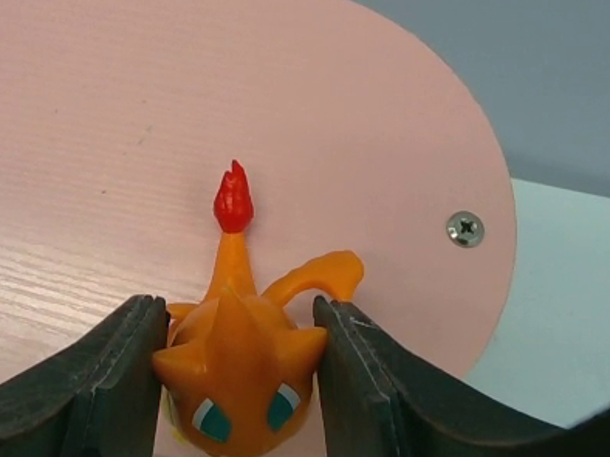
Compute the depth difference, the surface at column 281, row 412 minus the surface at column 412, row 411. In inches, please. Taking the surface at column 412, row 411 as the reference, the surface at column 281, row 412 is farther away by 2.0 in.
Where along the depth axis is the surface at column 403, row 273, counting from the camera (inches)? From the look of it, the surface at column 403, row 273 is 8.1 in from the camera.
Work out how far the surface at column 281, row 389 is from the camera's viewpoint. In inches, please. In camera coordinates, the surface at column 281, row 389 has a depth of 4.9 in.
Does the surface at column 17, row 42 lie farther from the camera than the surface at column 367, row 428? Yep
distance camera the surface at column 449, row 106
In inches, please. The distance between the lens and the surface at column 449, row 106 is 9.0 in.
